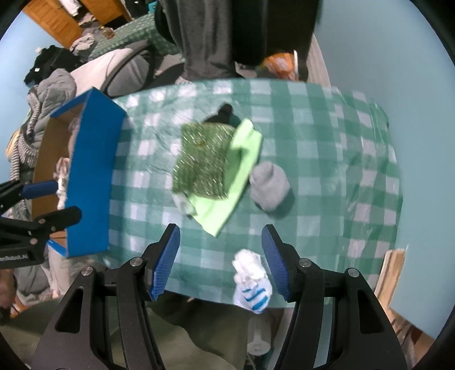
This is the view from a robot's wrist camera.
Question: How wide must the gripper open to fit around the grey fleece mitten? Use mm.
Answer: 56

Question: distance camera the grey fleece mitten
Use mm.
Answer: 211

